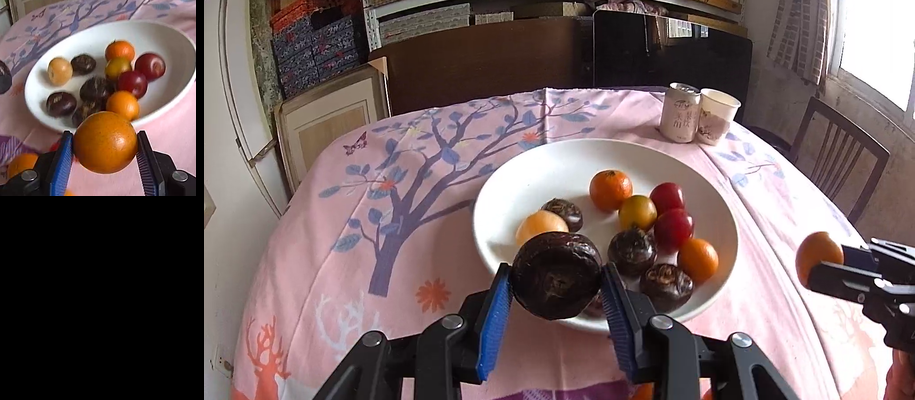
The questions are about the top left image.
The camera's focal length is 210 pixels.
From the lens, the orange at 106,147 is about 10.4 centimetres away.
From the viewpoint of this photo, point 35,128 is 28.7 centimetres away.
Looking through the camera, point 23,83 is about 38.0 centimetres away.
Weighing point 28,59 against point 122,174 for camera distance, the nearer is point 122,174.
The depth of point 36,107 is 27.3 centimetres.
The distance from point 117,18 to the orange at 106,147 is 42.1 centimetres.
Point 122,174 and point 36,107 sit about 14.4 centimetres from each other.
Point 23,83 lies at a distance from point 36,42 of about 17.1 centimetres.
